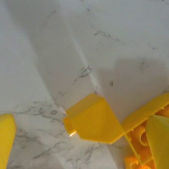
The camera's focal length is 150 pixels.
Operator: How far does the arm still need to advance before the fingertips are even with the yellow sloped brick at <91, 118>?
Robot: About 0.8 centimeters.
